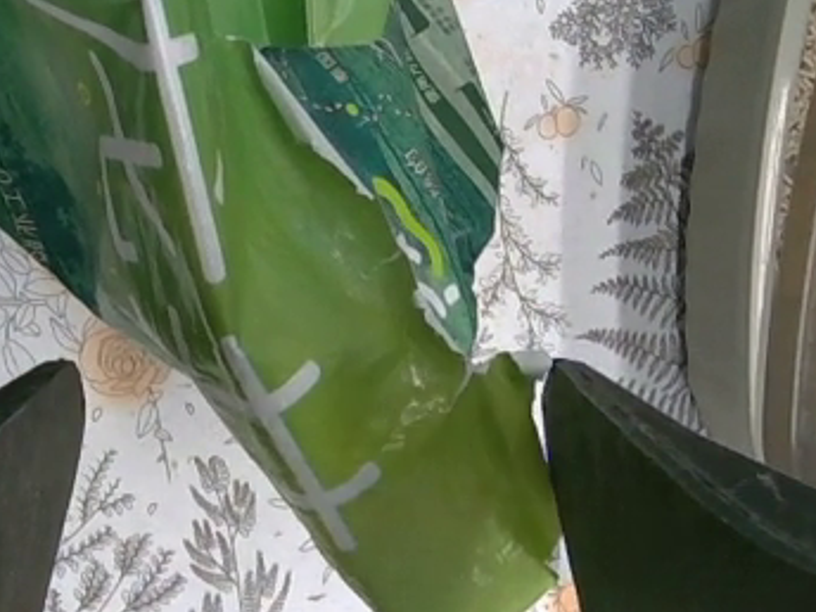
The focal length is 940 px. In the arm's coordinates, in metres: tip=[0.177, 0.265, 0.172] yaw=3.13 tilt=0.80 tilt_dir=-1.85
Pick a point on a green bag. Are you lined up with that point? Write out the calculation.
Green bag: at (221, 119)
Where the gripper would land, going straight down: (312, 381)
Error right in the picture ~ -0.018 m
Error up in the picture ~ 0.040 m
Picture right, in the arm's axes = (cos(yaw), sin(yaw)) = (cos(3.13), sin(3.13)) = (-1.000, 0.012)
Picture up, in the arm's axes = (-sin(yaw), cos(yaw)) = (-0.012, -1.000)
Move = error right * picture right + error up * picture up = -0.018 * (-1.000, 0.012) + 0.040 * (-0.012, -1.000) = (0.018, -0.040) m
Goal = tip + move = (0.177, 0.265) + (0.018, -0.040) = (0.195, 0.225) m
Length of the move = sqrt(0.018**2 + (-0.040)**2) = 0.044 m
Lined up (within 0.02 m)? 0.044 >= 0.02, so no
